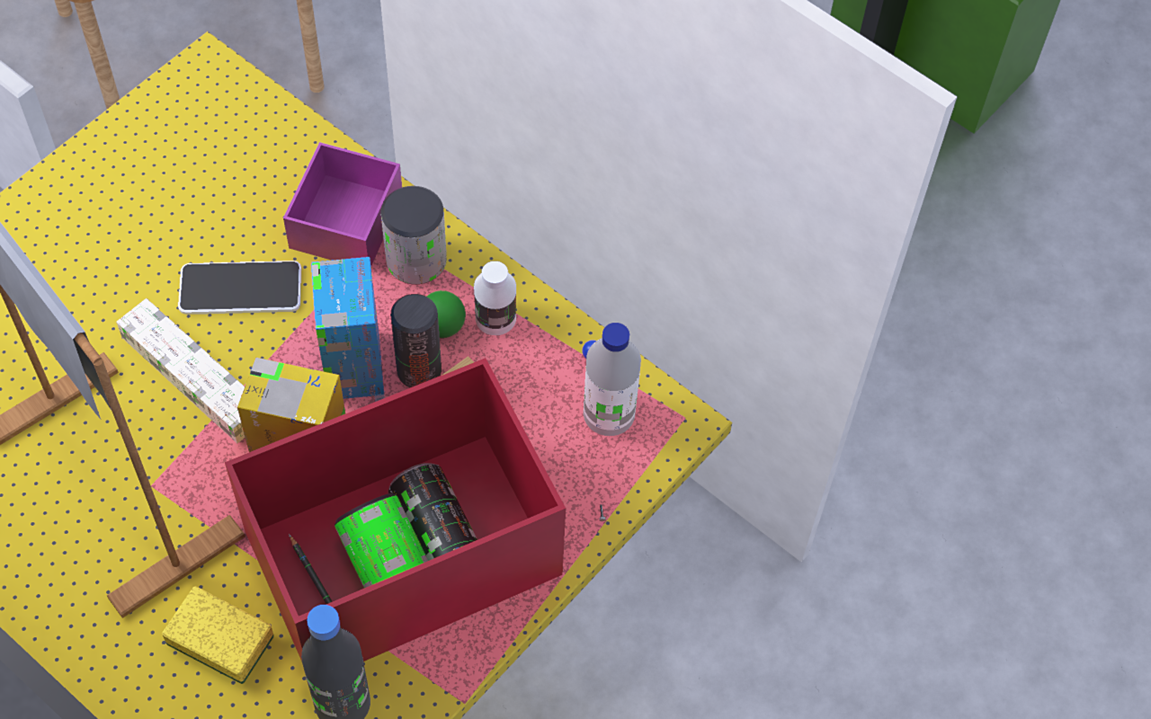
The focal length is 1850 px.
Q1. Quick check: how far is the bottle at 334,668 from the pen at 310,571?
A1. about 0.2 m

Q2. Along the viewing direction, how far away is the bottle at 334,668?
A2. about 1.8 m

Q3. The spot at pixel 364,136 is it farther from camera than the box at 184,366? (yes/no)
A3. yes

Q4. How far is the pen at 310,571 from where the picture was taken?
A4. about 2.0 m

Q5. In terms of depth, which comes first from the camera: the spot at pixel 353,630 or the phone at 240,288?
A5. the spot at pixel 353,630

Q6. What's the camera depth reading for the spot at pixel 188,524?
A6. about 2.1 m

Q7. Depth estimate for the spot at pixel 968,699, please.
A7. about 3.0 m

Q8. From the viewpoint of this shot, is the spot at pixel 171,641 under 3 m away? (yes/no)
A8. yes

